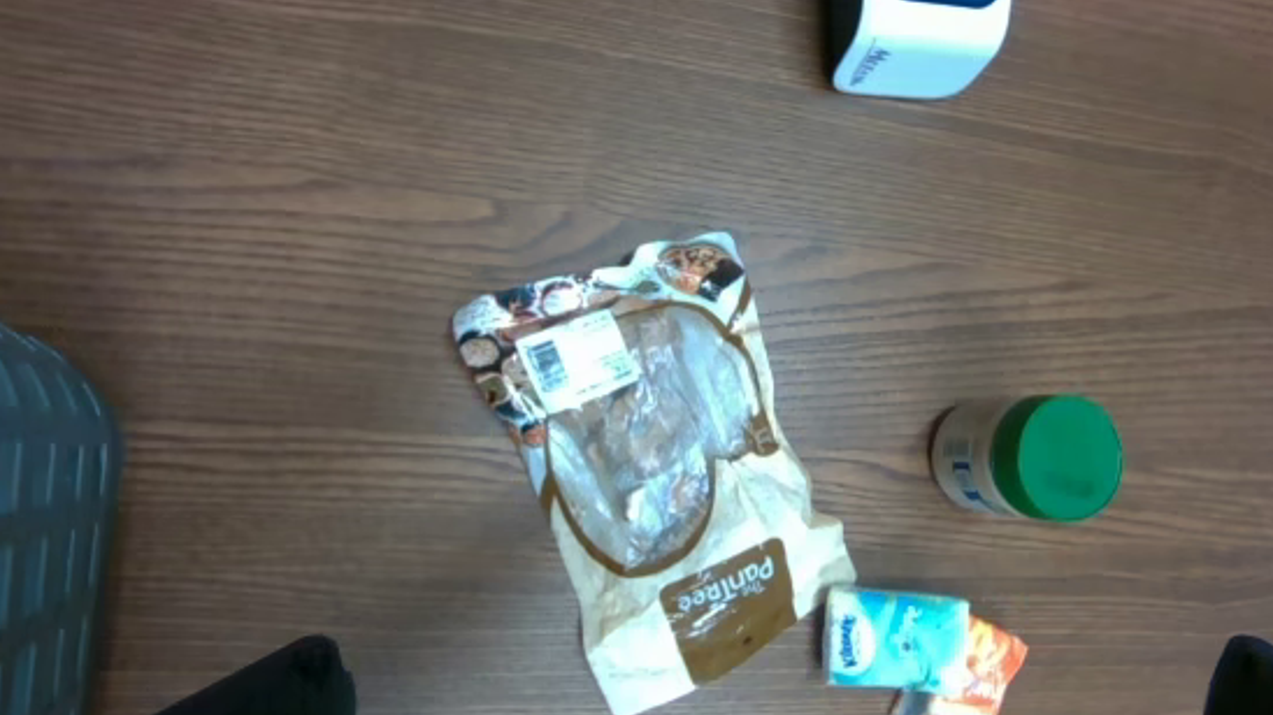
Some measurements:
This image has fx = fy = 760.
The longest side of the jar near column 1027, row 451 is approximately 9.9 centimeters.
Width-wise, the jar near column 1027, row 451 comes in at 6.0 centimeters.
